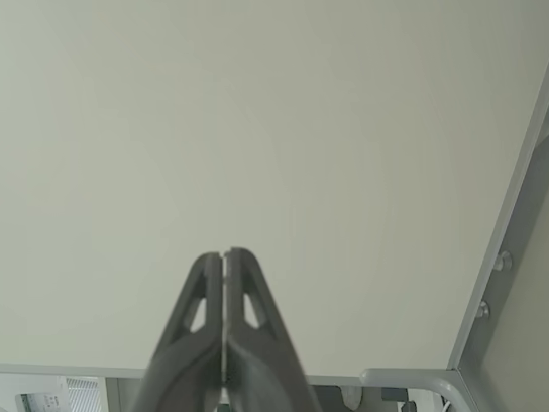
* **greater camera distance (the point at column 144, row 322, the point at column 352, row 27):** point at column 144, row 322
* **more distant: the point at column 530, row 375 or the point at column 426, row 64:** point at column 530, row 375
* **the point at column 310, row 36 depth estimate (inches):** 25
